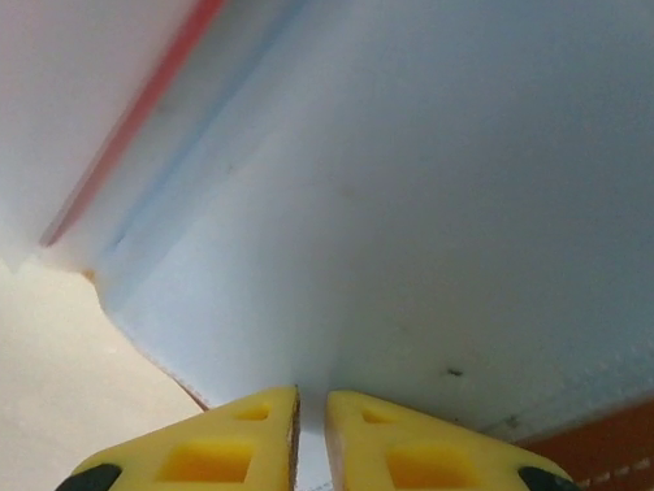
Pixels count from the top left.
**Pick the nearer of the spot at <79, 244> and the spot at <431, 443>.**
the spot at <431, 443>

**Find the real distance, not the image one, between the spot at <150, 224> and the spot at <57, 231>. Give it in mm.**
Roughly 29 mm.

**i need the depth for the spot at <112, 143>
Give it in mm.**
About 94 mm from the camera.

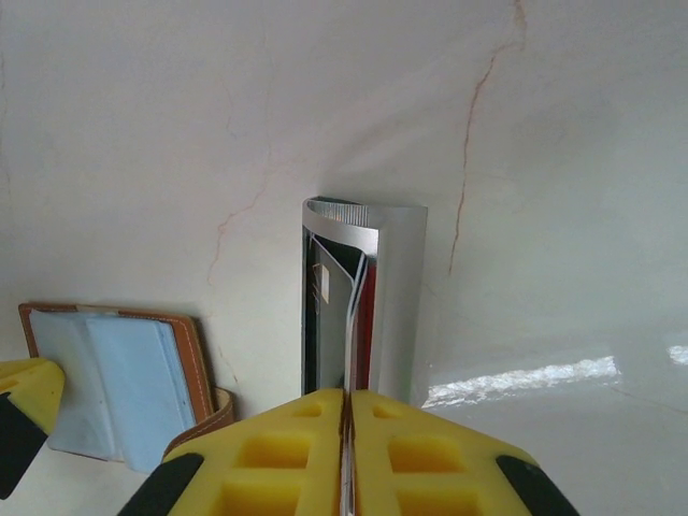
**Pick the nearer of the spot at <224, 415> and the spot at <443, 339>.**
the spot at <443, 339>

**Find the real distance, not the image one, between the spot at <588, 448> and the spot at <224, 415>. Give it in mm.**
Roughly 157 mm.

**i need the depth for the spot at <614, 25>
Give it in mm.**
About 115 mm from the camera.

